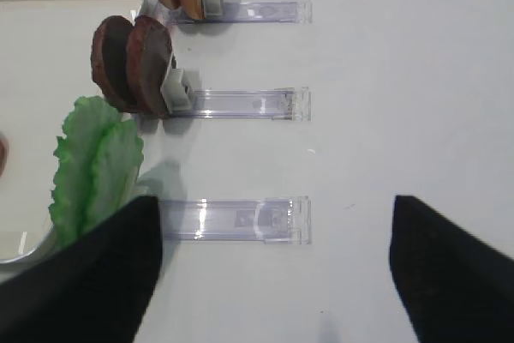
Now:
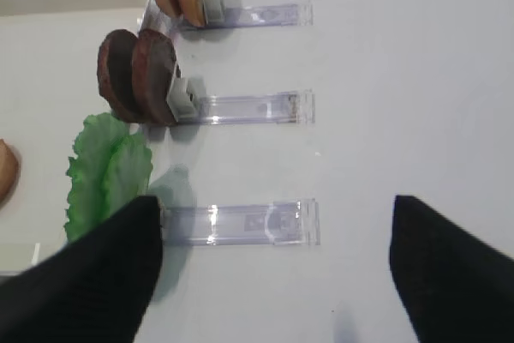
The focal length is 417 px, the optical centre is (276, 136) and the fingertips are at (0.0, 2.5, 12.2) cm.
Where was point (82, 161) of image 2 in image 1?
[71, 142]
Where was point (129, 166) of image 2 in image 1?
[119, 153]
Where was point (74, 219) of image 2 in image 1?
[59, 200]
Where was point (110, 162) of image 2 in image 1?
[99, 146]
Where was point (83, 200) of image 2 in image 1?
[70, 182]
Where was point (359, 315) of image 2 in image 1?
[348, 317]
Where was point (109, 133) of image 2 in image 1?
[100, 117]
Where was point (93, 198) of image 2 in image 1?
[81, 181]
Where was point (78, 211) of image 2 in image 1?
[64, 193]
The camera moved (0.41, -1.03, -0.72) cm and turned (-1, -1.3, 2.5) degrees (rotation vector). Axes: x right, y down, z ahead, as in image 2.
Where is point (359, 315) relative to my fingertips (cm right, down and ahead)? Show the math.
Same point in image 1: (348, 317)
Lens distortion: small
Without the rotation = (348, 317) rotated by (1, 1.3, -2.5) degrees = (365, 306)
Shift in y = 306 − 315 = -9 px, too small to triangulate
Depth ≈ 30.7 cm
Right of the camera = (x − centre x) × depth ÷ focal length = (359 − 276) × 30.7 ÷ 417 = 6.1 cm
Down from the camera = (y − centre y) × depth ÷ focal length = (315 − 136) × 30.7 ÷ 417 = 13.2 cm
From the fingertips = (right, down, depth) − fingertips = (6.1, 13.2, 30.7) − (0.0, 2.5, 12.2) = (6.1, 10.7, 18.5) cm
Between the fingers? no
